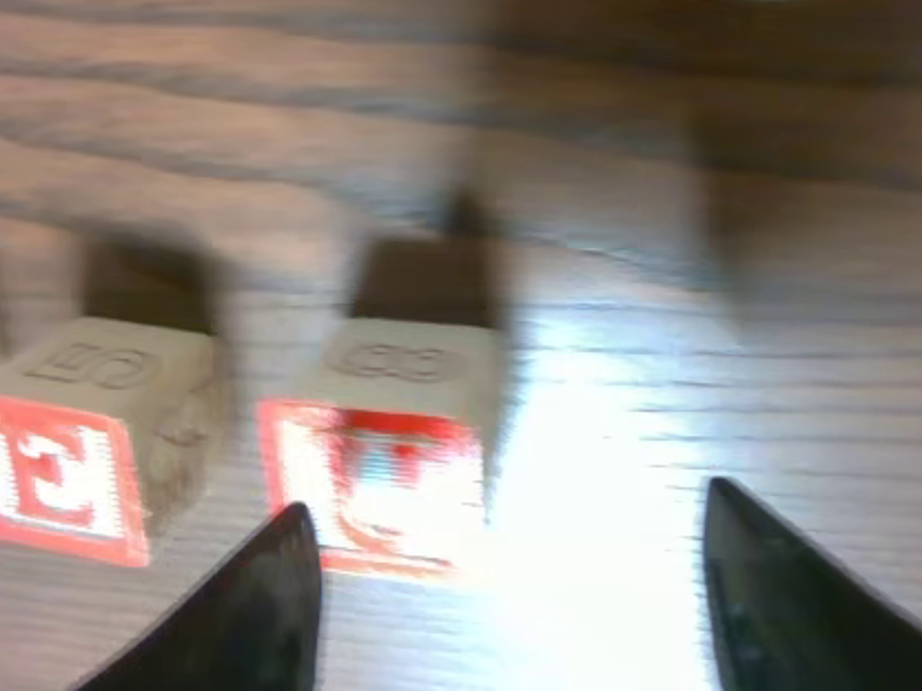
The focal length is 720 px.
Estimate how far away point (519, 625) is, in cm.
14.9
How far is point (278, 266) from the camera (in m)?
0.128
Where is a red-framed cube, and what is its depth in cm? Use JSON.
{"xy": [380, 424], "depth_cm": 10.1}
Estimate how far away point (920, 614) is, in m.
0.132
